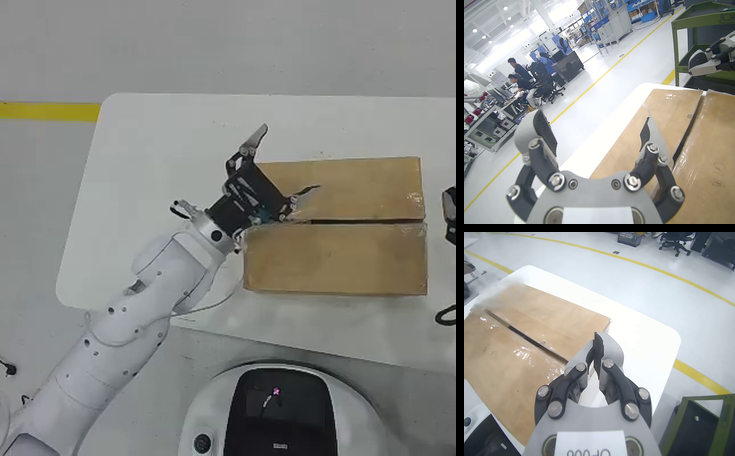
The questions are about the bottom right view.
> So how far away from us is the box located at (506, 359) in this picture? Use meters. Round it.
0.18 meters
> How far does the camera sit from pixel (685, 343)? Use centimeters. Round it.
101 centimeters
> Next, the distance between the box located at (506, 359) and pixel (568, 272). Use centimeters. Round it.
192 centimeters
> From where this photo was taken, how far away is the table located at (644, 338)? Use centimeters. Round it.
36 centimeters
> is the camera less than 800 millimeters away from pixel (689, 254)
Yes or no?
no
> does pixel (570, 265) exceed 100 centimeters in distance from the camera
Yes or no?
yes
